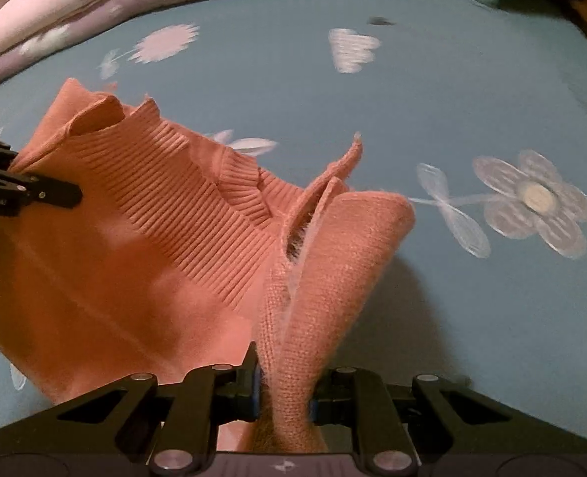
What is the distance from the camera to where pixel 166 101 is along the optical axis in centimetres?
53.1

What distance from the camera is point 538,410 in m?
0.251

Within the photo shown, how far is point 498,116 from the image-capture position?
0.410 metres

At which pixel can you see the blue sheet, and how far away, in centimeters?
[520,322], 29.3 centimeters

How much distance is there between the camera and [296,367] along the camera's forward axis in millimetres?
105

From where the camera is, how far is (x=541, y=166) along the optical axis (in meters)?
0.366

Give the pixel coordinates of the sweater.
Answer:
(123, 248)

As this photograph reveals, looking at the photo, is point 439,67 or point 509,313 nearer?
point 509,313

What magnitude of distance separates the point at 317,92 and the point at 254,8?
33.6 centimetres

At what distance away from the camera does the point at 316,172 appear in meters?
0.410

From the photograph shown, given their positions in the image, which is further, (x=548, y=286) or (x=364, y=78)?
(x=364, y=78)

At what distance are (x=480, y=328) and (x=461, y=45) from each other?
0.440 meters

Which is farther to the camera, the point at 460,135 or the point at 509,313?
the point at 460,135

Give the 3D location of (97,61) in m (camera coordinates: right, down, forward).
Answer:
(-0.429, -0.404, 0.679)

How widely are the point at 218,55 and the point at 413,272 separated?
18.92 inches

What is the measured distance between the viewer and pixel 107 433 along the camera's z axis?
0.057 m

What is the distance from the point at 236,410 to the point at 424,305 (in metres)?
0.268

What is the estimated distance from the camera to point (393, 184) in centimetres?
38.6

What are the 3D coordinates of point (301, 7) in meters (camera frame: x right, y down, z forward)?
(0.017, -0.443, 0.611)
